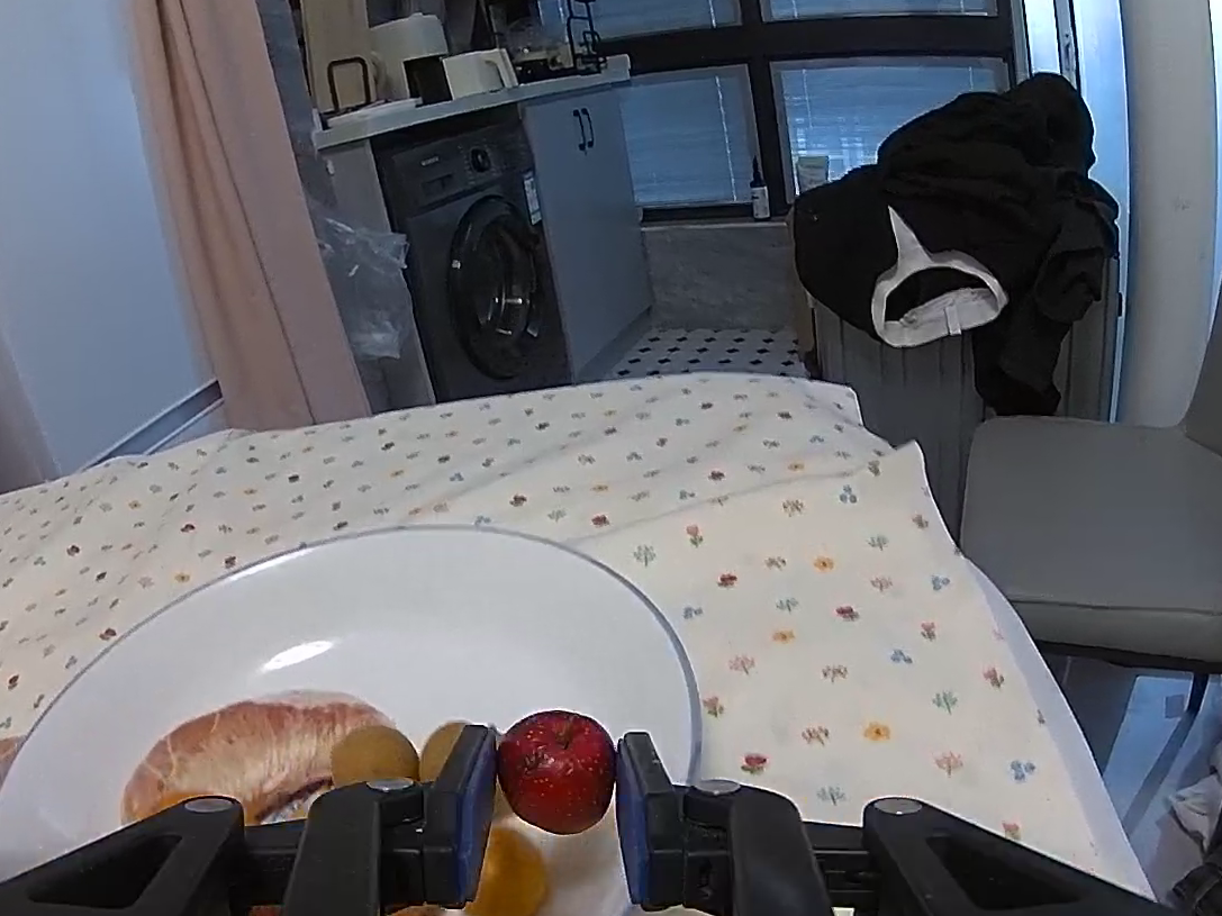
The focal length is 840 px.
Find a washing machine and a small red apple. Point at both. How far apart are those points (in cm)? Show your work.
Washing machine: pixel (459, 188), depth ~ 170.4 cm
Small red apple: pixel (552, 756), depth ~ 13.0 cm
Gap in the image plane ~ 84.6 cm
Depth gap = 170.4 - 13.0 = 157.4 cm
Distance = sqrt(gap in the image plane**2 + depth gap**2) = sqrt(84.6**2 + 157.4**2) = 178.7 cm
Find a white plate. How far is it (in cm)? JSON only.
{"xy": [440, 624], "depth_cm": 27.3}
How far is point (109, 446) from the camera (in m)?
1.05
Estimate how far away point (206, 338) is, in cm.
118.0
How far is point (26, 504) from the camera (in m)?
0.52
